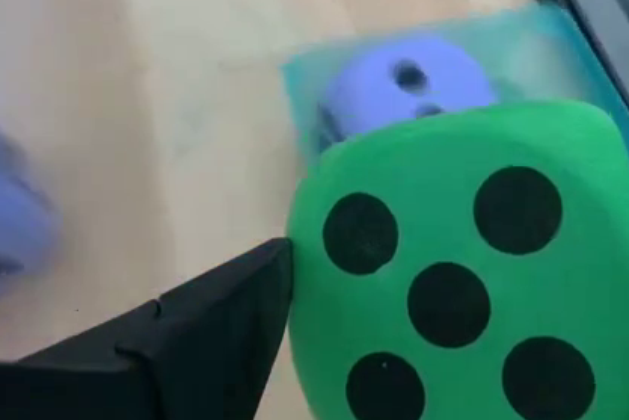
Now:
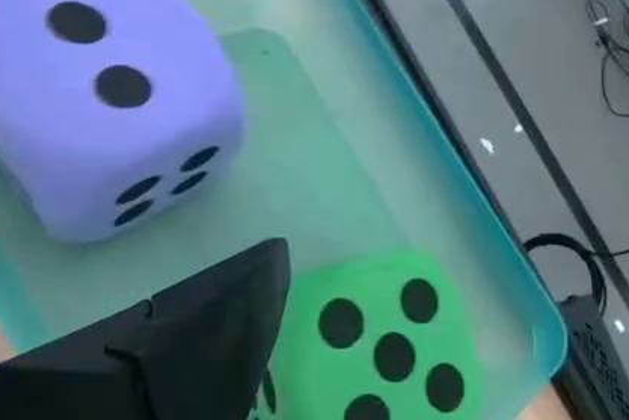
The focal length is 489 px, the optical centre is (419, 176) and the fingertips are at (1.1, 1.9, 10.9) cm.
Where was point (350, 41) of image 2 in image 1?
[580, 86]
